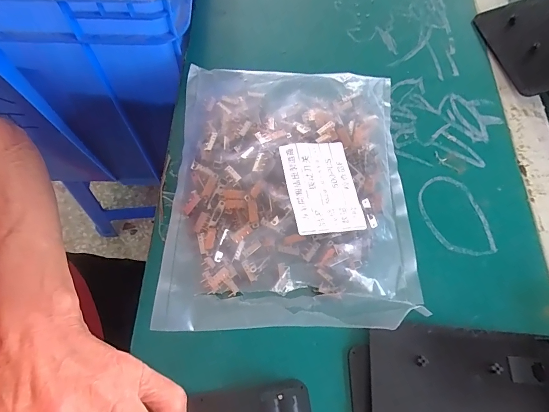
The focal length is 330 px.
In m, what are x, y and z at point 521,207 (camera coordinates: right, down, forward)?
(0.198, 0.001, 0.275)

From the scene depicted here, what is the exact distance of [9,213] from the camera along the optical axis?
23.7cm

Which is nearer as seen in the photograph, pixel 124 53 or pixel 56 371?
pixel 56 371

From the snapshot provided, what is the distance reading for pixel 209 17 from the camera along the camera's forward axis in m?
0.336

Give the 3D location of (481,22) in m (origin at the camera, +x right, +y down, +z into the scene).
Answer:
(0.212, -0.189, 0.351)

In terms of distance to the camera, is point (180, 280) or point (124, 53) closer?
point (180, 280)

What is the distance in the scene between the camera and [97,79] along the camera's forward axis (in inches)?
13.53

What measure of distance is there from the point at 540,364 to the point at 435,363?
6.0 centimetres

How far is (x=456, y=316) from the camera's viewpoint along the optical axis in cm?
23.9

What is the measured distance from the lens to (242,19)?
1.156 feet

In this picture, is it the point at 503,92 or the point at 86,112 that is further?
the point at 86,112

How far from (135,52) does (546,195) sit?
1.237 feet

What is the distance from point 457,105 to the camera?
311 millimetres

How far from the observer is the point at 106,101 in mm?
378

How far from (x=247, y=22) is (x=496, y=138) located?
0.267 meters

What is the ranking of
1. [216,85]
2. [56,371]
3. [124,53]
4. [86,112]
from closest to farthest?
[56,371], [216,85], [124,53], [86,112]

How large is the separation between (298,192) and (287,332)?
0.094m

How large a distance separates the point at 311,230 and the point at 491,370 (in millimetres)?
138

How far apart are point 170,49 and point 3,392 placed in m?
0.284

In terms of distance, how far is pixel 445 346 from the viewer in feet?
0.718

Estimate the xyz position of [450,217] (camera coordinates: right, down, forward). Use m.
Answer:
(0.138, 0.009, 0.268)

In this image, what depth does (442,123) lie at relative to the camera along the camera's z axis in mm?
302

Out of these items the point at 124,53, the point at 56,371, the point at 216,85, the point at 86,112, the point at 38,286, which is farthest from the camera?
the point at 86,112
